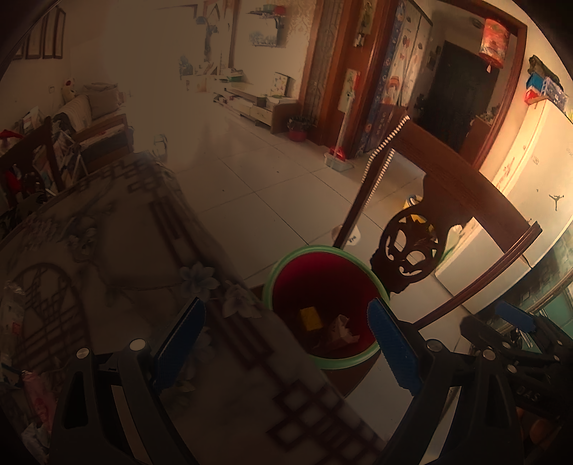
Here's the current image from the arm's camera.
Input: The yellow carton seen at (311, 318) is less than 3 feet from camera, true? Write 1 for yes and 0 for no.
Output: 1
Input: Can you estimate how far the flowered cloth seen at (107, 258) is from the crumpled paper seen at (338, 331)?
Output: Looks like 1.5 feet.
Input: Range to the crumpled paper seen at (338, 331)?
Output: Around 1.4 feet.
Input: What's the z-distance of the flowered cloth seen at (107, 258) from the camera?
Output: The camera is 0.9 feet from the flowered cloth seen at (107, 258).
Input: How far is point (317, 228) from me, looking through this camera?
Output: Depth: 4.7 feet.
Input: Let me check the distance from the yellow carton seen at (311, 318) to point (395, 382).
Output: Roughly 2.6 feet in a straight line.
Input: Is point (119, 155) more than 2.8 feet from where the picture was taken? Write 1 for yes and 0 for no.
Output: 1
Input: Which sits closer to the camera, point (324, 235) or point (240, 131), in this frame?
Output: Point (324, 235) is nearer the lens.
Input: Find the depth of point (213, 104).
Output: Close to 9.8 feet.
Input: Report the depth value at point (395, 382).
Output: I'd estimate 2.7 feet.
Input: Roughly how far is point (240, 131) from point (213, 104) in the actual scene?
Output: The distance is about 4.6 feet.
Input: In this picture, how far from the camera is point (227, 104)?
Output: Looks like 9.1 feet.
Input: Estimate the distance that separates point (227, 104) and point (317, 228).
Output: That's roughly 8.6 feet.
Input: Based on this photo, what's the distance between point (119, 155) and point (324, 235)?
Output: My estimate is 6.3 feet.
